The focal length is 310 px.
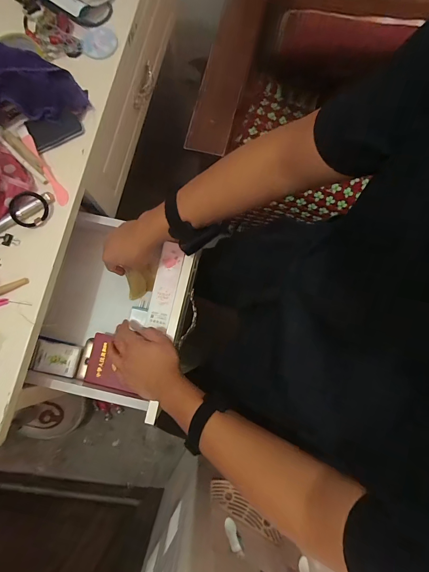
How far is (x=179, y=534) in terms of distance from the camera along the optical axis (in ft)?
1.84

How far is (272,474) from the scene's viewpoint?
0.32 meters

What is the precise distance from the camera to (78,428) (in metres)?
1.03

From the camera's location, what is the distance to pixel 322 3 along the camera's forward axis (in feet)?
2.56

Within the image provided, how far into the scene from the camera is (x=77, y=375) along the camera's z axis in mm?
561

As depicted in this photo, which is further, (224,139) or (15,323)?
(224,139)

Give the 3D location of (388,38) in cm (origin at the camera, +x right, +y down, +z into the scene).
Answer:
(30.5, -43.8, 56.2)

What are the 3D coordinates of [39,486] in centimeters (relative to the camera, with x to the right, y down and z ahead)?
(-59.4, 67.8, 102.9)

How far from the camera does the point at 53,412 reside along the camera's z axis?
95.8 cm

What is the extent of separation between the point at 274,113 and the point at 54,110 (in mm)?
597

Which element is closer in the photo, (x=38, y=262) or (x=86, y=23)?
(x=38, y=262)

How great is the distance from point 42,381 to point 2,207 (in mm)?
290

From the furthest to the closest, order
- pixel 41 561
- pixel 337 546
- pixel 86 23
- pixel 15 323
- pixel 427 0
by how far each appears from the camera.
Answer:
pixel 427 0 > pixel 41 561 > pixel 86 23 > pixel 15 323 > pixel 337 546

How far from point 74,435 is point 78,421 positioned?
0.06 m

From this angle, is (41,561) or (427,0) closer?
(41,561)

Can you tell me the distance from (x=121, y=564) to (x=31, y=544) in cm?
23.1

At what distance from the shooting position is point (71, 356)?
1.817 ft

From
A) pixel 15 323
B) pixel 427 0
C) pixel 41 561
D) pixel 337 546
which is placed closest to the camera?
pixel 337 546

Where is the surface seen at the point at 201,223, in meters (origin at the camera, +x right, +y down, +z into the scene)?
(-0.020, -0.086, 0.433)

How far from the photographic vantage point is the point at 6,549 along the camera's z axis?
0.73m

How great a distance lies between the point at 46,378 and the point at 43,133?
16.18 inches

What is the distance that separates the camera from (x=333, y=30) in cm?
56.5

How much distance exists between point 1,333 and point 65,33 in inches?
20.22
